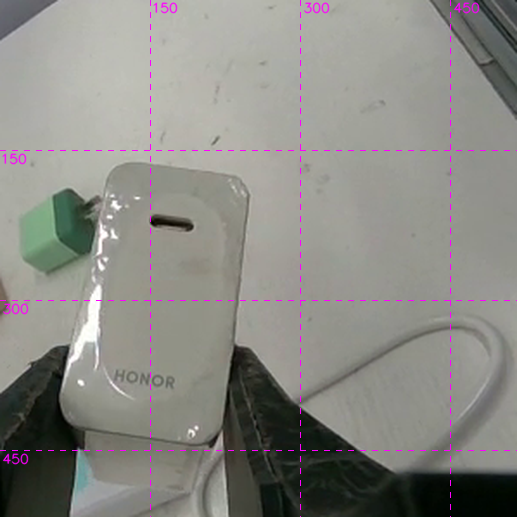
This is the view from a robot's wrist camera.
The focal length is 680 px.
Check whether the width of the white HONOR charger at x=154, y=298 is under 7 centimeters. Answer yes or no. yes
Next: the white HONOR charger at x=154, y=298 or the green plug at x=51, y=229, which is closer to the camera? The white HONOR charger is nearer.
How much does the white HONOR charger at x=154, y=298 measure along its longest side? Looks like 6.5 centimeters.
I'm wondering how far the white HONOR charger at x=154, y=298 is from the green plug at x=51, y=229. My estimate is 33.3 centimeters.
